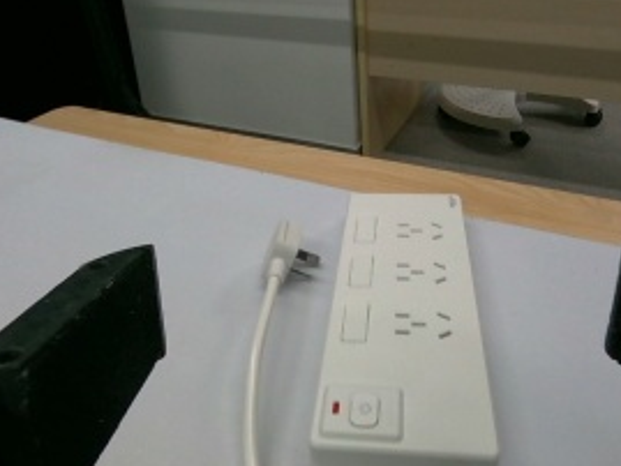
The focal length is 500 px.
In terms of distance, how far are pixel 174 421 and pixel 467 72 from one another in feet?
4.410

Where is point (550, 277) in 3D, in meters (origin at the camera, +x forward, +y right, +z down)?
(0.331, 0.163, 0.031)

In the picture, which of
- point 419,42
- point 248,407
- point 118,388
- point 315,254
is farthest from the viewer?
point 419,42

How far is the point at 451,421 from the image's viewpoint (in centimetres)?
22.9

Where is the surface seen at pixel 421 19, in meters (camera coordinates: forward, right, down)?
(1.358, 0.306, -0.588)

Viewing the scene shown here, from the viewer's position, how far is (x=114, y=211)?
44.8cm

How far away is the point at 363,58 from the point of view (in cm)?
148.0

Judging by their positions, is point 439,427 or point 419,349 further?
point 419,349

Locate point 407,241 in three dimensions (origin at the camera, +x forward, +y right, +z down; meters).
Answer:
(0.337, 0.066, 0.005)

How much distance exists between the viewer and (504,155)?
67.79 inches

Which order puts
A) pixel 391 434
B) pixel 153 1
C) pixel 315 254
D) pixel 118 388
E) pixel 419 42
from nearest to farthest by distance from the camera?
pixel 118 388
pixel 391 434
pixel 315 254
pixel 419 42
pixel 153 1

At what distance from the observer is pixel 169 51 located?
1.778 meters

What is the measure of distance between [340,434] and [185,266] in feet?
0.639

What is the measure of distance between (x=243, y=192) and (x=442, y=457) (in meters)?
0.297

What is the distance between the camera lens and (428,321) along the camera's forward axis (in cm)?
27.8

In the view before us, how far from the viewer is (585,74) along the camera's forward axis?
124.8cm

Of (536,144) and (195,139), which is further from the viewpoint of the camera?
(536,144)

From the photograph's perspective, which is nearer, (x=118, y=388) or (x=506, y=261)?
(x=118, y=388)

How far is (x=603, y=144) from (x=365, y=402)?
6.100 feet

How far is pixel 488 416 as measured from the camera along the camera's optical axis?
0.229 metres

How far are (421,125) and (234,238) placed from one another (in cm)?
169.3

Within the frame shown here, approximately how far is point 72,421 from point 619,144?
204.2 cm

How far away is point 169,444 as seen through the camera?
0.858ft
